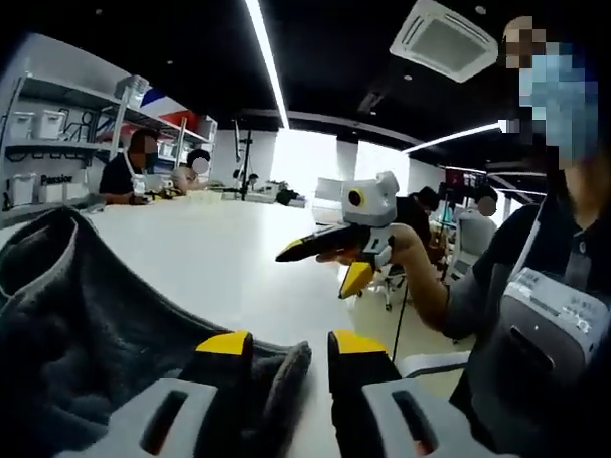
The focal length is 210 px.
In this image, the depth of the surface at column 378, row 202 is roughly 29 cm.
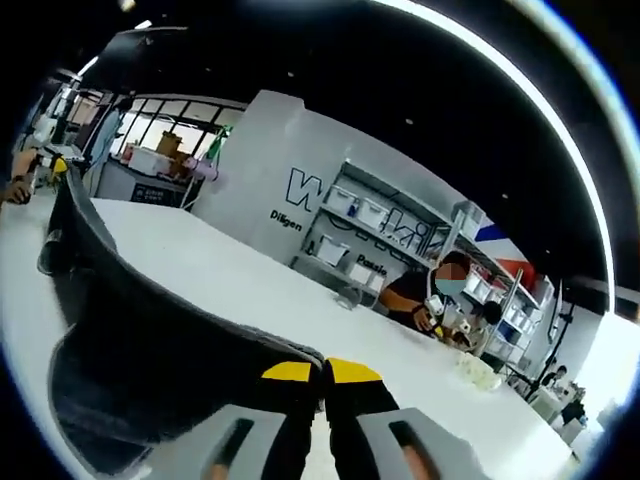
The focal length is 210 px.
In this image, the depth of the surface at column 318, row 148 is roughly 286 cm.
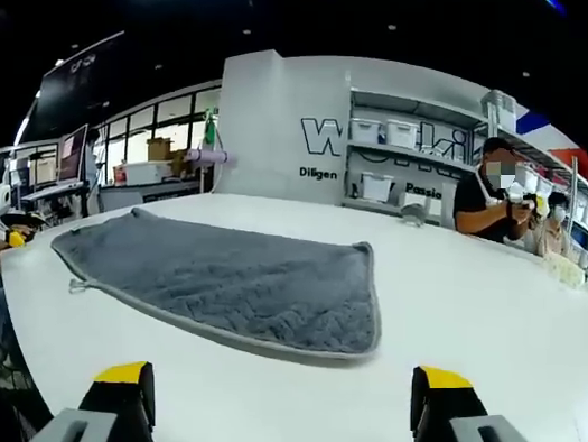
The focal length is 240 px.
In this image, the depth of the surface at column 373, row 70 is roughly 264 cm.
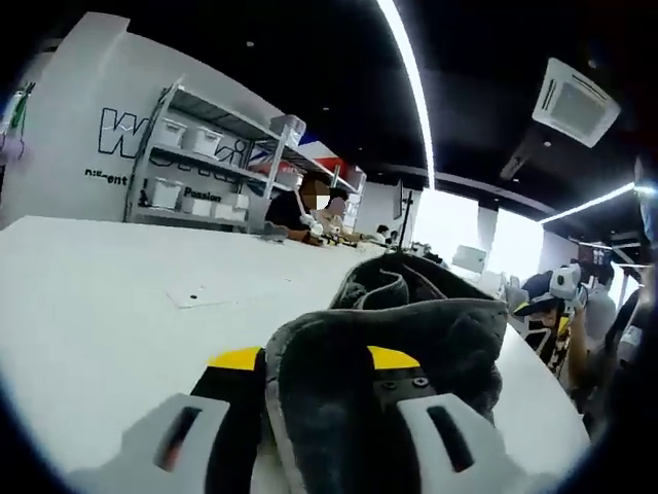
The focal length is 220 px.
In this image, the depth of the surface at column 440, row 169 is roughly 468 cm.
